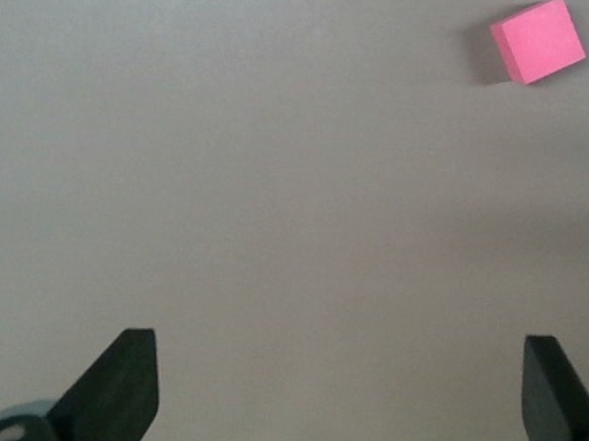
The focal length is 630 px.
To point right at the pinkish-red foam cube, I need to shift 5.9 in right and 4.4 in up.
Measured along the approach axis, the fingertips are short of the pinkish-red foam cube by 15.8 in.
